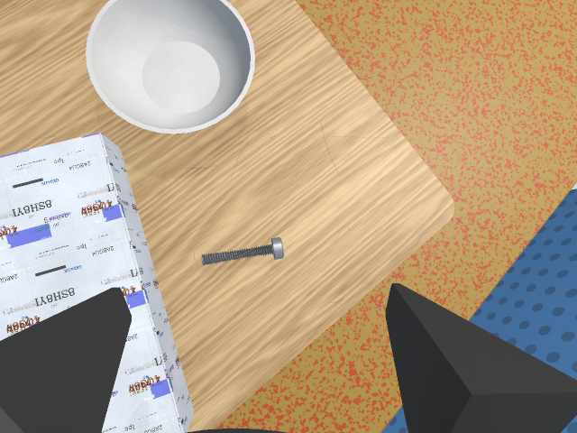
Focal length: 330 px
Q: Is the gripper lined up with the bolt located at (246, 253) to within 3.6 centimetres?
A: no
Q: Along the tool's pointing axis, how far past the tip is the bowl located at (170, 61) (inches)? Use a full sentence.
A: In the pointing direction, the distance still to close between the jaws and the bowl located at (170, 61) is 7.4 inches.
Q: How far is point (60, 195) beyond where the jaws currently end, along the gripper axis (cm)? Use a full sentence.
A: The forward distance from the fingertips along the gripper's axis to point (60, 195) is 9.5 centimetres.
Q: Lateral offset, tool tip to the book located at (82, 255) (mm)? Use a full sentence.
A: Lining my fingers up with the book located at (82, 255) takes a sideways move of 110 millimetres to the left.
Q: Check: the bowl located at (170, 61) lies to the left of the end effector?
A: yes
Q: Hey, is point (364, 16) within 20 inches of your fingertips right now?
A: yes
